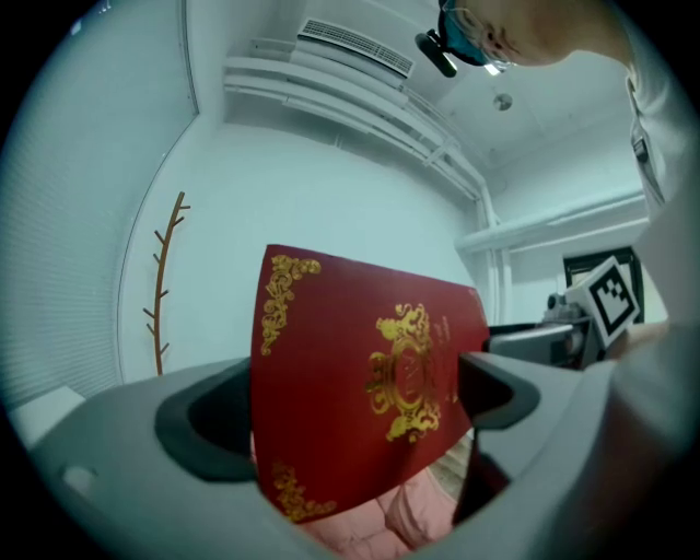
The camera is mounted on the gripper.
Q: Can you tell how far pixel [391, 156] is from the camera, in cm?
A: approx. 156 cm
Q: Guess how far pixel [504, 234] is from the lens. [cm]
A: approx. 125 cm
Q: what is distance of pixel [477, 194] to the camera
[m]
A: approx. 1.65 m
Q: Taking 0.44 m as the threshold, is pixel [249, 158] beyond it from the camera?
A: yes
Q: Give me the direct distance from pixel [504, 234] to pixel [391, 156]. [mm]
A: approx. 1435 mm
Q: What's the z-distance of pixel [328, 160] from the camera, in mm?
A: approx. 1239 mm
